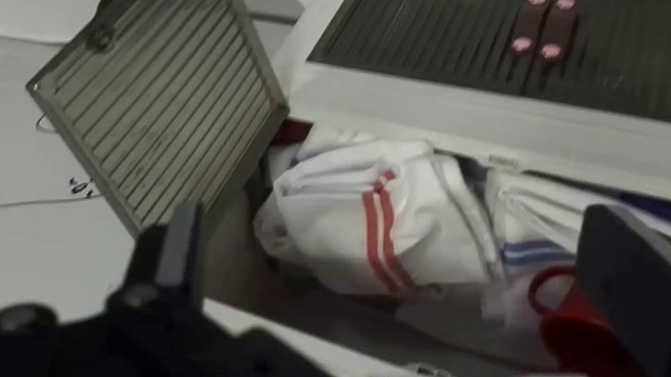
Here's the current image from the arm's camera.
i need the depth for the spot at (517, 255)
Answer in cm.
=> roughly 60.1cm
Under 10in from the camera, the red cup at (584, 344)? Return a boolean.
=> false
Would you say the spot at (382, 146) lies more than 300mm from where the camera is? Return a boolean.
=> true
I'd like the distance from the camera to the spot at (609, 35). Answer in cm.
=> roughly 60.2cm
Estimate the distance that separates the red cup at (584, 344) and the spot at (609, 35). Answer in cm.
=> roughly 25.8cm
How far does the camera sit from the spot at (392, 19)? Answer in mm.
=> roughly 646mm
